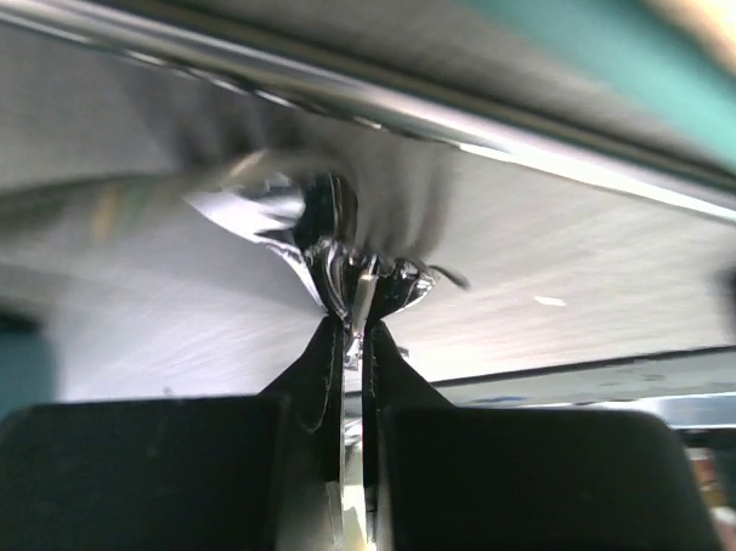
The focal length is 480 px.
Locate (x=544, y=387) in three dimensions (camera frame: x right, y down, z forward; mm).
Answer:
(105, 67, 284)

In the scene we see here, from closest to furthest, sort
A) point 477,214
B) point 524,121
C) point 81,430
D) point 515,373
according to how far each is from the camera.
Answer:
1. point 81,430
2. point 524,121
3. point 477,214
4. point 515,373

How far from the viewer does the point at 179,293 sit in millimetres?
127

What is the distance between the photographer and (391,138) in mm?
60

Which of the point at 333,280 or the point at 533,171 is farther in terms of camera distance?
the point at 333,280

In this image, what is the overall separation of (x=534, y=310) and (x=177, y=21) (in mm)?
119

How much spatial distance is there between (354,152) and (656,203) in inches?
1.97

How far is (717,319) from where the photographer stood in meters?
0.143

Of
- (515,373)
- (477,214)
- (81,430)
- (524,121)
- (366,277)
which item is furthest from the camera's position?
(515,373)

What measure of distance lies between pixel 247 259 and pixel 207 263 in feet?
0.035

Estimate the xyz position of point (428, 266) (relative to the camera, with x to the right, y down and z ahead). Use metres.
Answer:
(0.013, -0.002, 0.105)

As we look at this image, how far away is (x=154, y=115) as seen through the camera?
0.188 ft

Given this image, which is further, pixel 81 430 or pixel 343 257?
pixel 343 257

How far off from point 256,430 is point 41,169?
0.057 m

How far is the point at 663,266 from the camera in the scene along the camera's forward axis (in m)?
0.103

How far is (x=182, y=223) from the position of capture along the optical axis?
86 millimetres

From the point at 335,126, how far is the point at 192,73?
1.7 cm

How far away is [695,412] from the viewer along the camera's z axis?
307 millimetres

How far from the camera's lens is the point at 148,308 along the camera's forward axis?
0.142 metres

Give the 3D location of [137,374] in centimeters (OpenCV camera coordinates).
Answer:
(-13.2, 5.7, 27.1)

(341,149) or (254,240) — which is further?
(254,240)

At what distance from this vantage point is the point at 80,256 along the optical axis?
0.337ft

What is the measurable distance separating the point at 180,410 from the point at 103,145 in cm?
4.6
